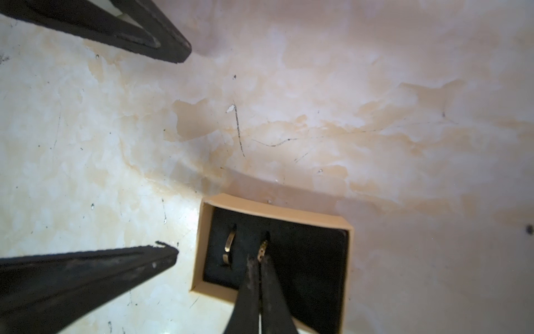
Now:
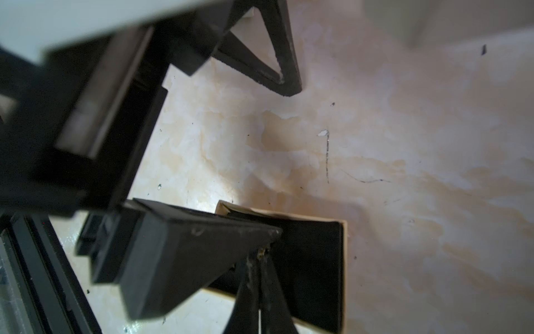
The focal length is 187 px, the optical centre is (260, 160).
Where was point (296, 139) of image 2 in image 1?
[207, 121]
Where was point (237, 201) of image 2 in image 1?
[168, 199]
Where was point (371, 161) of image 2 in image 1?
[278, 123]
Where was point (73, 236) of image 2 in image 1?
hidden
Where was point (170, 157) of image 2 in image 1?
[96, 174]
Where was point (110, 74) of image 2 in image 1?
moved
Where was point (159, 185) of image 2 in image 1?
[92, 205]
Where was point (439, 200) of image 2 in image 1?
[340, 143]
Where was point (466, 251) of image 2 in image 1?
[368, 184]
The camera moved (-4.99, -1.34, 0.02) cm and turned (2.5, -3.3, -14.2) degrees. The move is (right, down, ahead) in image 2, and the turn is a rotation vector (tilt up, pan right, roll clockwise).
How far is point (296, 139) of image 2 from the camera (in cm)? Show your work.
In image 1: (207, 121)
Lens distortion: small
Without the rotation = (207, 121) rotated by (-2.5, 3.3, 14.2) degrees = (229, 120)
Disparity in x = 229 - 296 = -67 px
Pixels from centre = 229 - 260 = -31 px
Depth = (focal length * move right - pixels from centre * move ahead) / disparity = (187 * (-4.99) - (-31) * 0.02) / (-67) = (-933.13 - (-0.62)) / (-67) = -932.51 / (-67) = 13.9 cm
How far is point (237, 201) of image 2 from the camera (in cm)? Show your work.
In image 1: (168, 199)
Lens distortion: small
Without the rotation = (168, 199) rotated by (-2.5, 3.3, 14.2) degrees = (173, 184)
Disparity in x = 173 - 237 = -64 px
Pixels from centre = 173 - 260 = -87 px
Depth = (focal length * move right - pixels from centre * move ahead) / disparity = (187 * (-4.99) - (-87) * 0.02) / (-64) = (-933.13 - (-1.74)) / (-64) = -931.39 / (-64) = 14.6 cm
